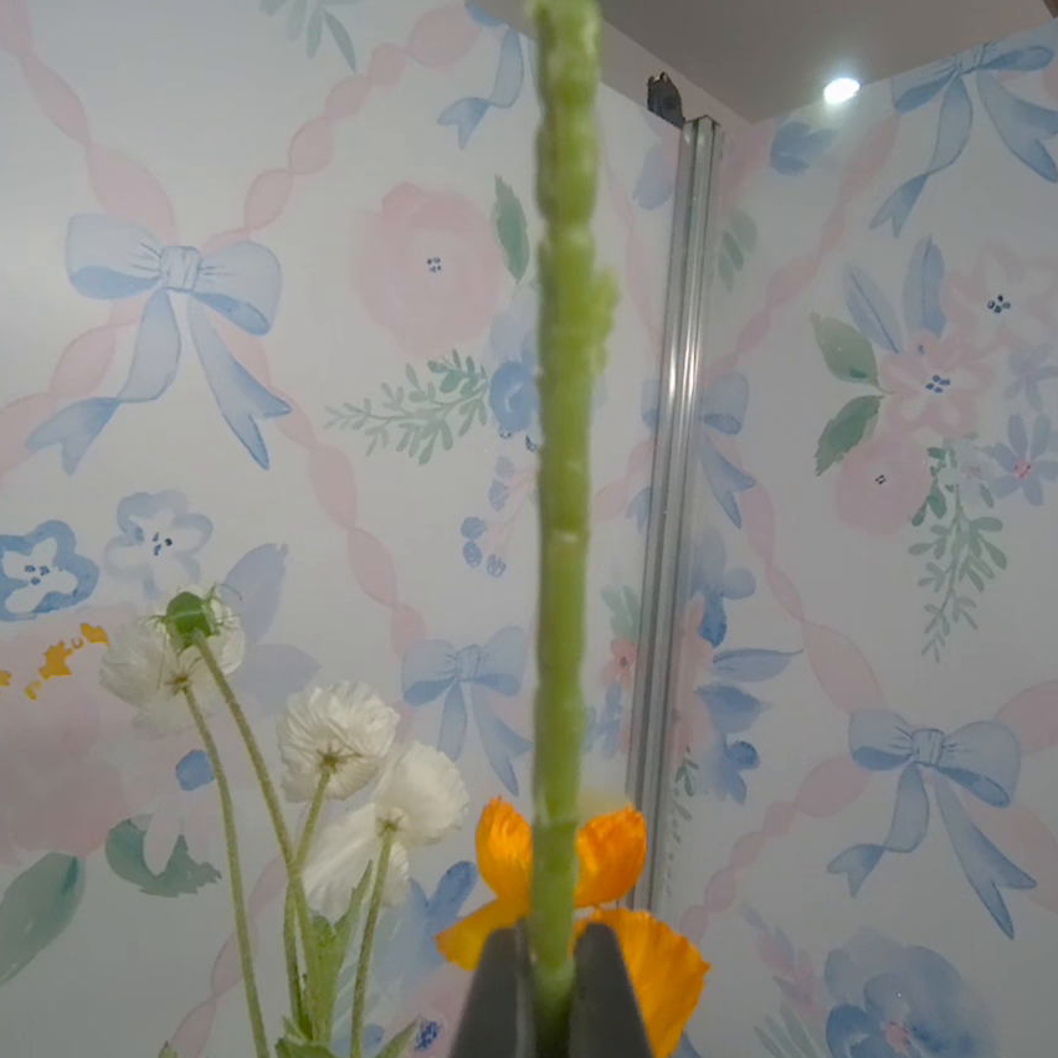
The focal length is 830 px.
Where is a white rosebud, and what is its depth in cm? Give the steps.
Position in the image: (335, 735)
Edge pixels: (278, 743), (394, 738)
Span in pixels = sqrt((394 - 278)^2 + (743 - 738)^2) = 116 px
Real span ≈ 4.8 cm
Depth = focal length * real span / span in pixels = 830 * 4.8 / 116 = 34.3 cm
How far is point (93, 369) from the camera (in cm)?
53.7
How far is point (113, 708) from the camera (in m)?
0.551
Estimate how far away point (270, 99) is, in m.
0.611
